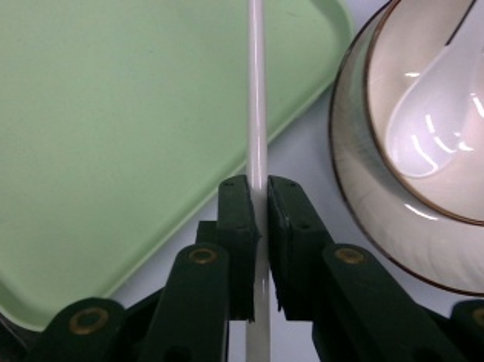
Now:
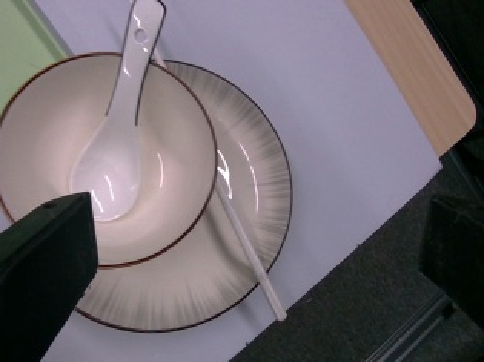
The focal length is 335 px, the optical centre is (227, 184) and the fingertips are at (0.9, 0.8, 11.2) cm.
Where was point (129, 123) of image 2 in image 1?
[475, 50]
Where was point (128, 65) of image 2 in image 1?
out of view
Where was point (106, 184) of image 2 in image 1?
[425, 132]
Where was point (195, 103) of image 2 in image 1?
out of view
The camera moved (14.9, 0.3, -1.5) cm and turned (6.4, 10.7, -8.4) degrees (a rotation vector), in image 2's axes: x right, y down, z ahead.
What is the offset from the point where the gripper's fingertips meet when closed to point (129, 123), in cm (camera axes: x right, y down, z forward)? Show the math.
Same point in image 1: (475, 50)
Lens distortion: small
Corrected for the turn = (475, 50) rotated by (-6.4, -10.7, 8.4) degrees = (395, 131)
Parallax in x = 395 - 129 = 266 px
Pixels from centre = 395 - 227 = 168 px
Depth = (focal length * move right - pixels from centre * move ahead) / parallax = (335 * 14.9 - 168 * (-1.5)) / 266 = (4991.5 - (-252)) / 266 = 5243.5 / 266 = 19.7 cm
Right of the camera = (x - centre x) * depth / focal length = (129 - 227) * 19.7 / 335 = -5.8 cm
Down from the camera = (y - centre y) * depth / focal length = (123 - 184) * 19.7 / 335 = -3.6 cm
Offset = (right, down, depth) - fingertips = (-5.8, -3.6, 19.7) - (0.9, 0.8, 11.2) = (-6.7, -4.4, 8.5) cm
Between the fingers? no
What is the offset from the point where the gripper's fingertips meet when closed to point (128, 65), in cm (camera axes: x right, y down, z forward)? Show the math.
Same point in image 1: out of view, so can't triangulate
Depth by eye ~ 17.9 cm
Right of the camera = (x - centre x) * depth / focal length = (128 - 227) * 17.9 / 335 = -5.3 cm
Down from the camera = (y - centre y) * depth / focal length = (65 - 184) * 17.9 / 335 = -6.4 cm
Offset = (right, down, depth) - fingertips = (-5.3, -6.4, 17.9) - (0.9, 0.8, 11.2) = (-6.2, -7.2, 6.7) cm
Between the fingers? no
